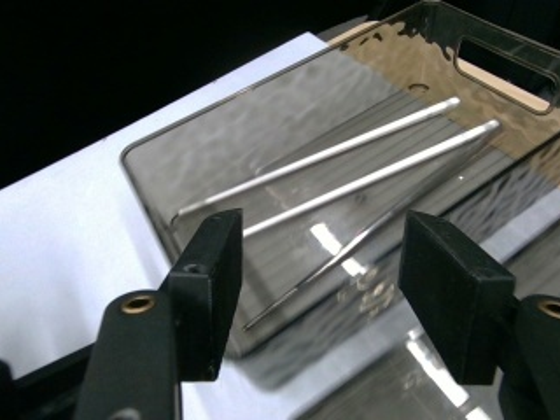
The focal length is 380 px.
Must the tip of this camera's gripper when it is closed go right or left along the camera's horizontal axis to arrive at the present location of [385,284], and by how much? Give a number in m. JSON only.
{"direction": "right", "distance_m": 0.043}

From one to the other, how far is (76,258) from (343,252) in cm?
20.4

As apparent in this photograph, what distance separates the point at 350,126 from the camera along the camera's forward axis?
0.326m

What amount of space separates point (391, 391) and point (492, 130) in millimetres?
212

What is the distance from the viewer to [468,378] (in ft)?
0.243

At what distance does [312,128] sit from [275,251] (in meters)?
0.112

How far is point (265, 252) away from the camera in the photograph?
0.265 metres

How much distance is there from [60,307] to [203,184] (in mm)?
133

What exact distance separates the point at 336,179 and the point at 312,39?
0.210m

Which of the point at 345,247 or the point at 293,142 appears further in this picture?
the point at 293,142

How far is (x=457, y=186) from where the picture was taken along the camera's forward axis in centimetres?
27.1

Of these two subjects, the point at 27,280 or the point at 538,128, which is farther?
the point at 27,280

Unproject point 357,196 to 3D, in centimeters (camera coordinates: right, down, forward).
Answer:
(5.7, -1.0, 28.0)

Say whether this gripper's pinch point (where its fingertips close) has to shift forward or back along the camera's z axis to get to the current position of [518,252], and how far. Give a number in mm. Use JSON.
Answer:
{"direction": "forward", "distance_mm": 48}

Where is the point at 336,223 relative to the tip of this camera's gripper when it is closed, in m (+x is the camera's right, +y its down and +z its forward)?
(0.030, 0.003, 0.158)

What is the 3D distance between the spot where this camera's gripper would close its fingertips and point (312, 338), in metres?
0.091

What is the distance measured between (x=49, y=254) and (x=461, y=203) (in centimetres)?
29.6

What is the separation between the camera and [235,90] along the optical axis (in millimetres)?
392

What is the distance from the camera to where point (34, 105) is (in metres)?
0.376

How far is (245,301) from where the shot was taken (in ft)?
0.810

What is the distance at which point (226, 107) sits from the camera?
258 millimetres

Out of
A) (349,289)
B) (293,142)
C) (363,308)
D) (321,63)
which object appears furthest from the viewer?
(293,142)

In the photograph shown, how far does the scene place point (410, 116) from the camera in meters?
0.313

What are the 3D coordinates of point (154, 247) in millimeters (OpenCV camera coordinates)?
(-94, 28, 287)

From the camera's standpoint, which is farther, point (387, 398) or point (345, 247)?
point (345, 247)

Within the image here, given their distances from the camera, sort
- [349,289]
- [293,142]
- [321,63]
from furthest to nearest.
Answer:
[293,142] → [321,63] → [349,289]

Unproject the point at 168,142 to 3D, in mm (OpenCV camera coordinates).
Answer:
(-73, -44, 251)
